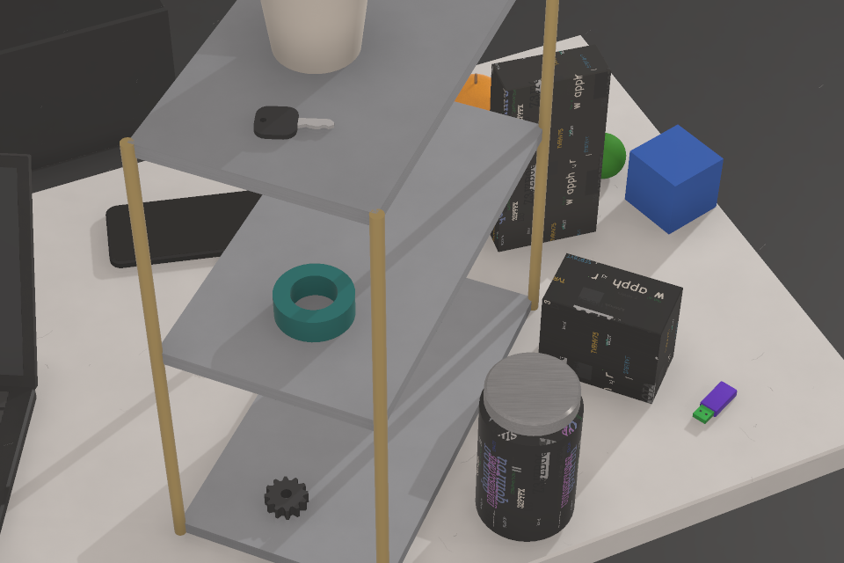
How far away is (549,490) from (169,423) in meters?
0.271

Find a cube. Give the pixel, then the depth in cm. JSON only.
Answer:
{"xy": [673, 179], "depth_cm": 161.8}

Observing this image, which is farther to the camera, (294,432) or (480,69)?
(480,69)

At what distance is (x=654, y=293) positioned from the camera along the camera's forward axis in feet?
4.893

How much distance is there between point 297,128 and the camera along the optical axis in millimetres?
1170

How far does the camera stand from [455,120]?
1.456m

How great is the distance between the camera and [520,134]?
1.446 metres

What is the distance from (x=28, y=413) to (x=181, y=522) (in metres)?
0.166

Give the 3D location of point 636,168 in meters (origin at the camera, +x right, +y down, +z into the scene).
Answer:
(0.180, -0.095, 1.646)

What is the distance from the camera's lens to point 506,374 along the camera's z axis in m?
1.360

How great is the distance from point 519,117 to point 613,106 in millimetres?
255

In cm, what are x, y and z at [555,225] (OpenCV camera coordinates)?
(11.1, -4.7, 163.2)

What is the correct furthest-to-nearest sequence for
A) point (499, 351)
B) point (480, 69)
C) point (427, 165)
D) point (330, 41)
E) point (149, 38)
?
point (149, 38), point (480, 69), point (499, 351), point (427, 165), point (330, 41)

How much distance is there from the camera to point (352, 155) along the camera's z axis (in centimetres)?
115.4

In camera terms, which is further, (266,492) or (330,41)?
(266,492)

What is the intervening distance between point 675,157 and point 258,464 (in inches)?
17.61

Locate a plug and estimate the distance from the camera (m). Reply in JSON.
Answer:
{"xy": [715, 402], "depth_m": 1.510}

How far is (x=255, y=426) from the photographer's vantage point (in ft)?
4.882

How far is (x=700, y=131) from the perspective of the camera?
3.056 meters
